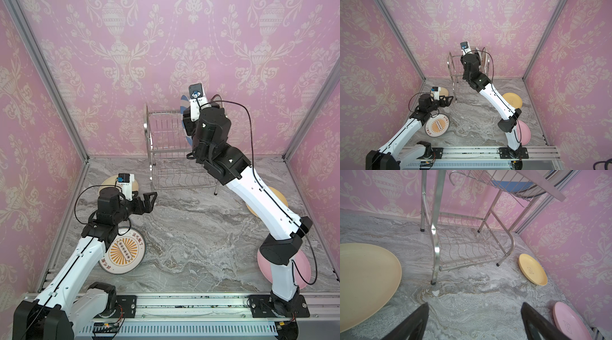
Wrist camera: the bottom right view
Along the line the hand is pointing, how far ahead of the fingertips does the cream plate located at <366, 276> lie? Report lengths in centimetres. 13.5 centimeters
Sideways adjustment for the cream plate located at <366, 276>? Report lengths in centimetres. 27.5 centimeters to the left
